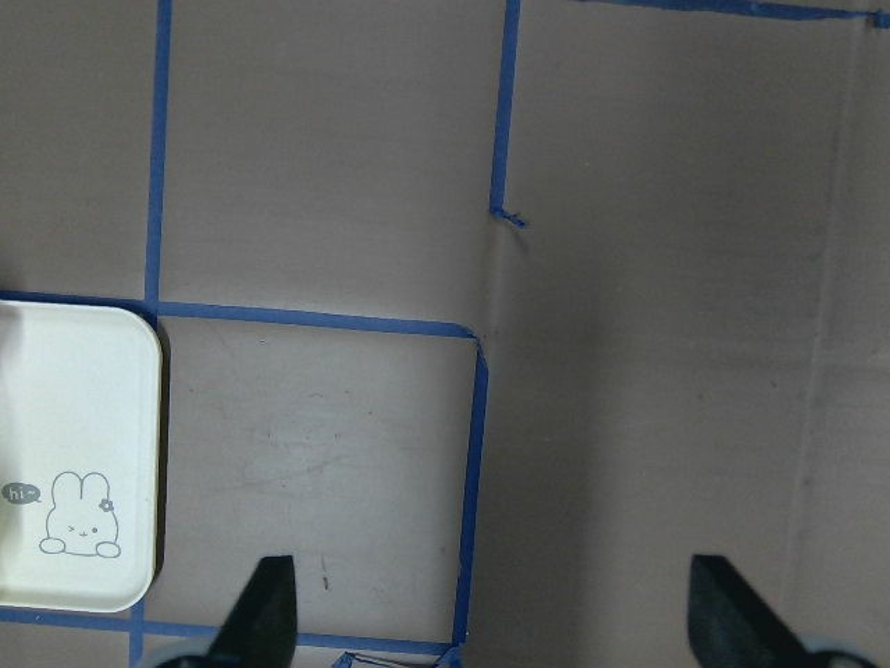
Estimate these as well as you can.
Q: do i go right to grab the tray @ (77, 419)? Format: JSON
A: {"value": false}
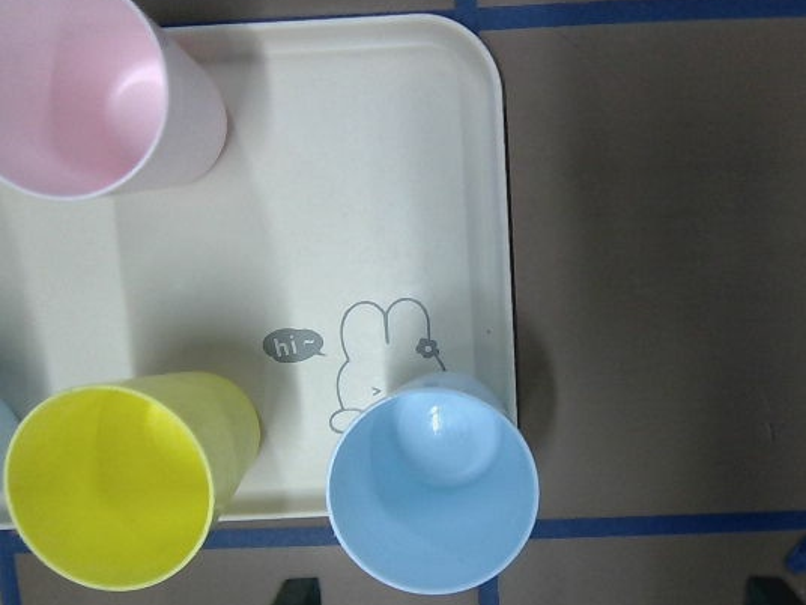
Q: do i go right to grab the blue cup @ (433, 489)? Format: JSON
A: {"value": false}
